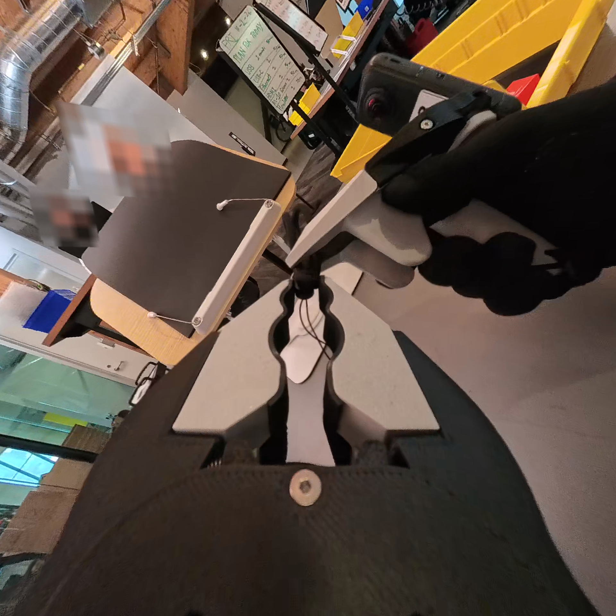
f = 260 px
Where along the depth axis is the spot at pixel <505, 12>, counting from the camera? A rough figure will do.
1 foot.
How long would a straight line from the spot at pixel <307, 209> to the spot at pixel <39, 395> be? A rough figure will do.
16 feet.
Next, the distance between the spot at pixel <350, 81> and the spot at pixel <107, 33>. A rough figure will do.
10 feet.
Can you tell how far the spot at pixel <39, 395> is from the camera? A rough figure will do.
13 feet.
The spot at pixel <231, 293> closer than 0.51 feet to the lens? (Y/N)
N.
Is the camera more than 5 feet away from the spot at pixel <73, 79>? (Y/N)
Y.
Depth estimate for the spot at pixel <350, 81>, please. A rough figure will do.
6 feet.
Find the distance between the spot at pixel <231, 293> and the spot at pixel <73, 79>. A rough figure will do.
15 feet.
